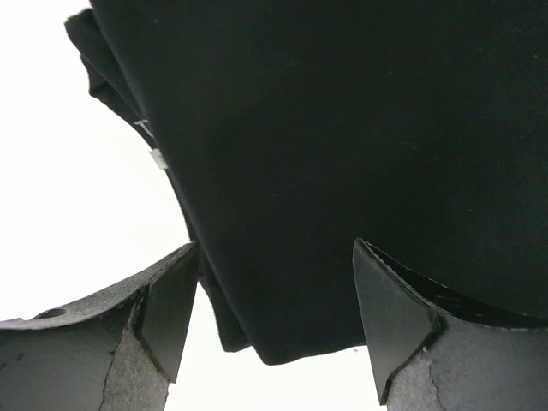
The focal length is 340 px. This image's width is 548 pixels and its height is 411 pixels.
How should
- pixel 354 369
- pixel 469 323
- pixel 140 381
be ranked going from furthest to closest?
pixel 354 369 → pixel 140 381 → pixel 469 323

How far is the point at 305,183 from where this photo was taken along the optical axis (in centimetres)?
17.9

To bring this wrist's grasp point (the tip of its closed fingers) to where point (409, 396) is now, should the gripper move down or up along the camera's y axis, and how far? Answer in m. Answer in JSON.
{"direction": "down", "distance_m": 0.030}

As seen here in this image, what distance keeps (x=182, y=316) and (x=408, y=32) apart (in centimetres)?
15.4

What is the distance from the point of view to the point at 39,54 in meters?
0.28

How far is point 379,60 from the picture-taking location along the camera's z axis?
157mm

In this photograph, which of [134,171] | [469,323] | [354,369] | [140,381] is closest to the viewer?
[469,323]

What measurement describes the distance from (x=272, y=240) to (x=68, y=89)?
219 millimetres

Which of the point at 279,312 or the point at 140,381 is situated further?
the point at 279,312

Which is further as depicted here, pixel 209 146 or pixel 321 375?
pixel 321 375

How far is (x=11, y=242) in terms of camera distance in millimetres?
347

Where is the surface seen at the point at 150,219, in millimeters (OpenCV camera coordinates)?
(-102, 10, 265)

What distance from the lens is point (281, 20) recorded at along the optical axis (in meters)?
0.16

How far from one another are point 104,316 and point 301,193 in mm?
124

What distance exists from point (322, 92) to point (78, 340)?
146mm

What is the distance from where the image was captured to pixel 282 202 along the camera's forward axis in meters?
0.18

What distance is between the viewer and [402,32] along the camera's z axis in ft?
0.50

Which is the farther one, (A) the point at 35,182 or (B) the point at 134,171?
(A) the point at 35,182

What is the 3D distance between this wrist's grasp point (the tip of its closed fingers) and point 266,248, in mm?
42

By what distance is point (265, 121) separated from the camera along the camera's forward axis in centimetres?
17.5

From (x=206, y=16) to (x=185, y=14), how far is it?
1.1 cm

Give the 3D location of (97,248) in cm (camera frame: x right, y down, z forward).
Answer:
(-17.3, 4.0, 31.8)

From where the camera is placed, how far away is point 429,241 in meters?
0.17

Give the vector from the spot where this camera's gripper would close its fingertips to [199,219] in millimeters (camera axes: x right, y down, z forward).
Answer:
(-43, -12, 38)

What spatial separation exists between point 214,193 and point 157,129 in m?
0.05

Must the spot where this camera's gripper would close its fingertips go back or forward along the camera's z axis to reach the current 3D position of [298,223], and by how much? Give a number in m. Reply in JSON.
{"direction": "forward", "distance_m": 0.034}

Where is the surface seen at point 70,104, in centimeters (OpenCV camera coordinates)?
(-17.2, -8.5, 27.5)
